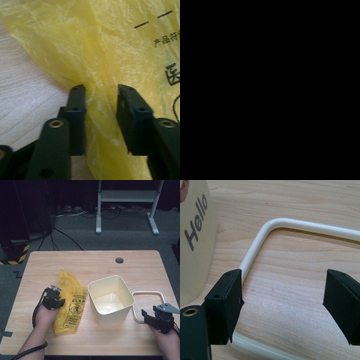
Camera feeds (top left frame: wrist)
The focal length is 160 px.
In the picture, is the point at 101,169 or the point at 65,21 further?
the point at 65,21

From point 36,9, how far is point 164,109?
10.6cm

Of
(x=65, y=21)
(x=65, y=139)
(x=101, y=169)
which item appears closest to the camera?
(x=65, y=139)

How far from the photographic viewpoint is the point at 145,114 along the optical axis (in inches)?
2.79

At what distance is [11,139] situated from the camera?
0.105 metres

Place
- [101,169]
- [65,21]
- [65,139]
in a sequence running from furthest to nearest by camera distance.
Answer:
[65,21], [101,169], [65,139]

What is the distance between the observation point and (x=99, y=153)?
0.279 ft

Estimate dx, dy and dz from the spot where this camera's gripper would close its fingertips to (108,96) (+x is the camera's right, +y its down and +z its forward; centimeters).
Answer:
(0.4, -0.4, -2.0)

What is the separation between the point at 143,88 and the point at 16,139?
9.1 centimetres

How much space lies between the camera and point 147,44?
0.385 ft

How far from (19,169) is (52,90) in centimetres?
6.2

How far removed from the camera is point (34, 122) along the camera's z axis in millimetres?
108

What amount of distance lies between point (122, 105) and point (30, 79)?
0.070 m

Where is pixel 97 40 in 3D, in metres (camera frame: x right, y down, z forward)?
(0.006, -0.036, 0.116)

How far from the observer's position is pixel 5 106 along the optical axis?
11.1cm

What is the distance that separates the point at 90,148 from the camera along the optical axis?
0.283 feet

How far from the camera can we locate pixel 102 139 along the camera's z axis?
8.5 cm

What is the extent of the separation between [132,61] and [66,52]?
49 mm

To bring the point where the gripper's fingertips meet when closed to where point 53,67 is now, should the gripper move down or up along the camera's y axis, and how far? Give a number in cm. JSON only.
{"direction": "up", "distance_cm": 2.1}

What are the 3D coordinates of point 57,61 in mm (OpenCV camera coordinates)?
(-19, -17, 96)

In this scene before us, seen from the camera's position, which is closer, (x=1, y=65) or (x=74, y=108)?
(x=74, y=108)

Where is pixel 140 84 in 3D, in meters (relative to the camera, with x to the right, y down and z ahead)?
(0.034, -0.003, 0.112)

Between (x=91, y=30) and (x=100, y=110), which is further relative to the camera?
(x=91, y=30)

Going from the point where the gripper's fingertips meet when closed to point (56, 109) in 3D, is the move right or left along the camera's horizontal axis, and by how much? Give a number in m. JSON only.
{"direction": "left", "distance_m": 0.030}

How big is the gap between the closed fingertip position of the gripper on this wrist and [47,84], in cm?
3.9

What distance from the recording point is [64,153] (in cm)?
5.3
